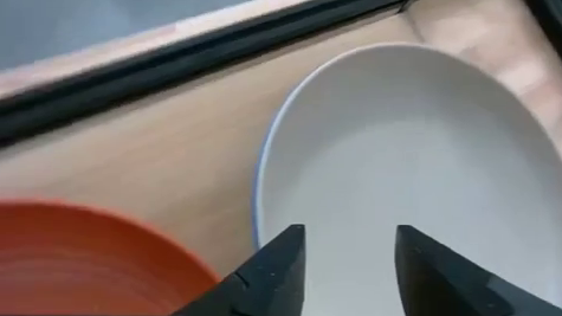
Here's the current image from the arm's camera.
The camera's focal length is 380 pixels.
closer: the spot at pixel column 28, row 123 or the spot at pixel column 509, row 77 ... the spot at pixel column 28, row 123
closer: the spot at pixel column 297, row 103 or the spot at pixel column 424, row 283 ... the spot at pixel column 424, row 283
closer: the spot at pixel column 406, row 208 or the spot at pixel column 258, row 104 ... the spot at pixel column 406, row 208
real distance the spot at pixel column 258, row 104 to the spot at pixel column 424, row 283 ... 0.177 m
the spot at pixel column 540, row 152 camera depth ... 0.210 m
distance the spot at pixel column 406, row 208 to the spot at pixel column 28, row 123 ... 0.202 m
